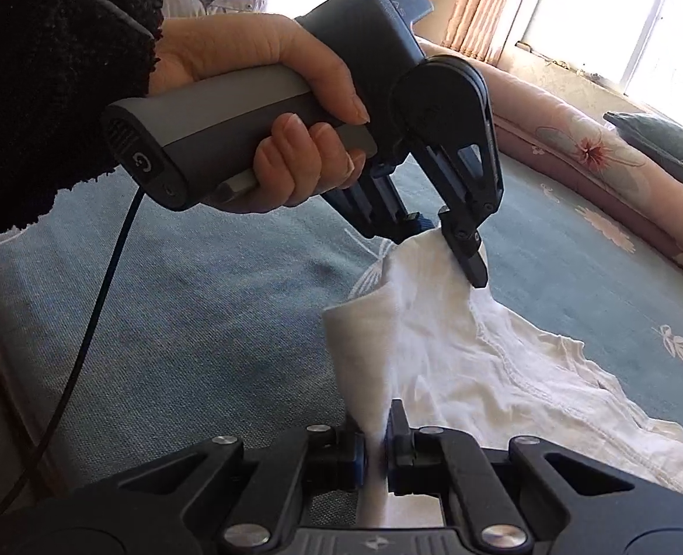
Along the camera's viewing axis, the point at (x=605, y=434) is 23 cm out.
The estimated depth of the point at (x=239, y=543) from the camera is 5 cm.
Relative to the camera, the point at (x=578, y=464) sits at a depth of 7 cm.
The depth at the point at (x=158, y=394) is 20 cm.
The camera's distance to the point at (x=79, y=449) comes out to 16 cm.
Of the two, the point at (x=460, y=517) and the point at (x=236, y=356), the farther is the point at (x=236, y=356).
